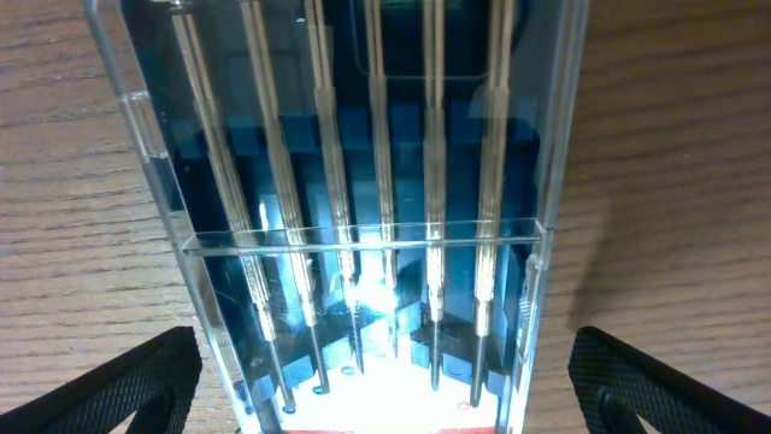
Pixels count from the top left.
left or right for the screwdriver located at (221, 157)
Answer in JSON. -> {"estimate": "left"}
